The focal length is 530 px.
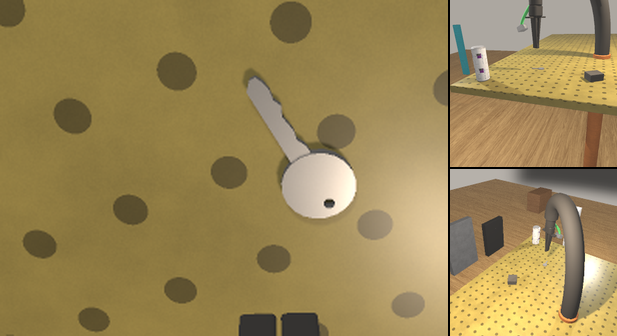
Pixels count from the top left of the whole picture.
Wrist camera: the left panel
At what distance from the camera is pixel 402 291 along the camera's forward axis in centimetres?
20.5

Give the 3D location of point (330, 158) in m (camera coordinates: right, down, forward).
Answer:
(0.037, -0.003, 0.178)

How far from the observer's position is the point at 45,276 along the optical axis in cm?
21.9

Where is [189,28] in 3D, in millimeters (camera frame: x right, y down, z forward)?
(-11, -44, 167)

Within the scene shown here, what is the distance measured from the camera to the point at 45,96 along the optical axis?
0.183m

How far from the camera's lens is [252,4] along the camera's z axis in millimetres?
161

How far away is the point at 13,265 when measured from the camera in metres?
0.218

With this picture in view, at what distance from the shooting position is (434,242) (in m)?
0.194

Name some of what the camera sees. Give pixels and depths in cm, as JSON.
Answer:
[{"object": "key", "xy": [305, 164], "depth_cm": 18.0}]

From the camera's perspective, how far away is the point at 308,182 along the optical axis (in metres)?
0.183

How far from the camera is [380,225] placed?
193 millimetres
